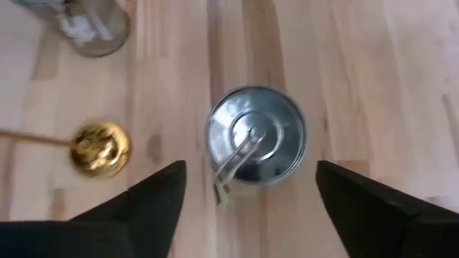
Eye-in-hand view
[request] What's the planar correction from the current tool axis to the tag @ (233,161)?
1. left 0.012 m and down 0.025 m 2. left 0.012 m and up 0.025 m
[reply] 1.
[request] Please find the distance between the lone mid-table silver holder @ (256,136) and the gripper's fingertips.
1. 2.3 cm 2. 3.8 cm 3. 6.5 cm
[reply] 3.
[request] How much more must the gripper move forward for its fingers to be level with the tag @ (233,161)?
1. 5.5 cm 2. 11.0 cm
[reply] 1.
